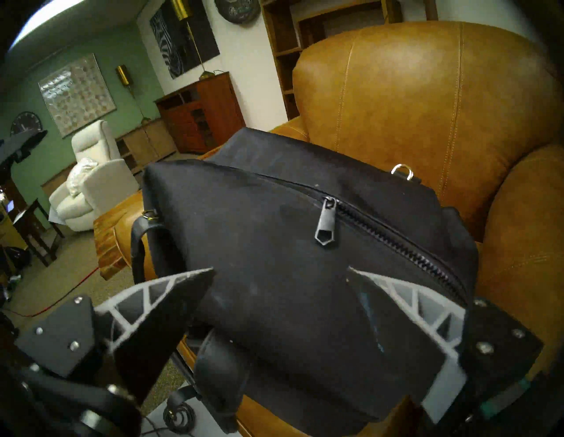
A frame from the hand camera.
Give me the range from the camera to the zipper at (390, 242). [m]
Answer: 0.153 m
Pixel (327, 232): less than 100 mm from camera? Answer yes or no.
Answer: No
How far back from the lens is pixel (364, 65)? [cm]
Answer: 49.9 cm
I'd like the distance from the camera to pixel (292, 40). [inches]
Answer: 61.2 in
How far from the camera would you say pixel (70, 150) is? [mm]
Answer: 2767 mm
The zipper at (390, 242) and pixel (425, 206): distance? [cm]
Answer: 5.5 cm
